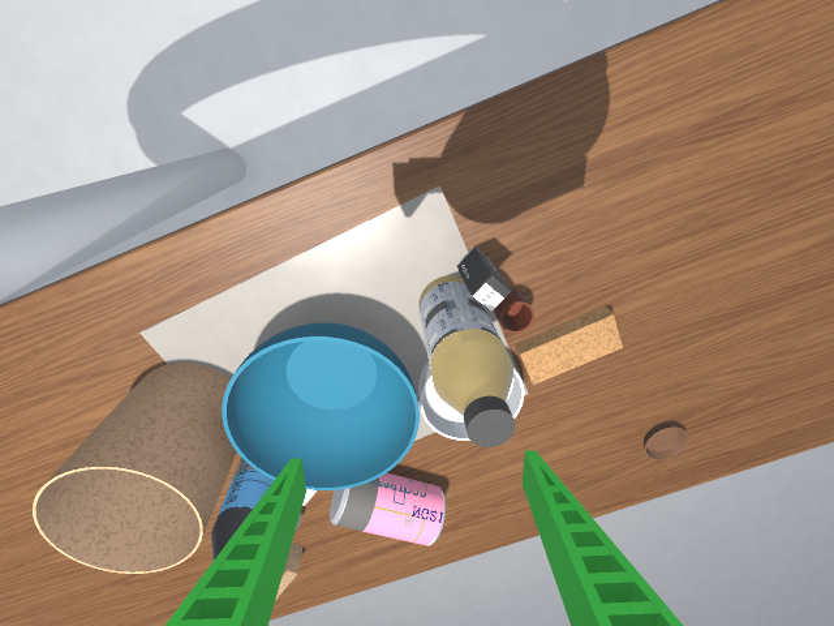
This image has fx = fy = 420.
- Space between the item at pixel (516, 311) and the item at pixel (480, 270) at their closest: 0.028 metres
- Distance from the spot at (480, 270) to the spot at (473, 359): 0.096 metres
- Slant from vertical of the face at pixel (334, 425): 43 degrees
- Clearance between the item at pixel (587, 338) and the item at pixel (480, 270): 0.090 metres
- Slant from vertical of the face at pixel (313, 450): 26 degrees
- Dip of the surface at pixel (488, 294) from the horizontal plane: 0 degrees
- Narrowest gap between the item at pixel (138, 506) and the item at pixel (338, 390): 0.009 metres
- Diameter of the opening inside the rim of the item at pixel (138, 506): 0.117 metres
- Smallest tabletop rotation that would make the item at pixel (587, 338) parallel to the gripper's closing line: 24 degrees
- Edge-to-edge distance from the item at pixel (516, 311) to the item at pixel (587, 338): 0.034 metres
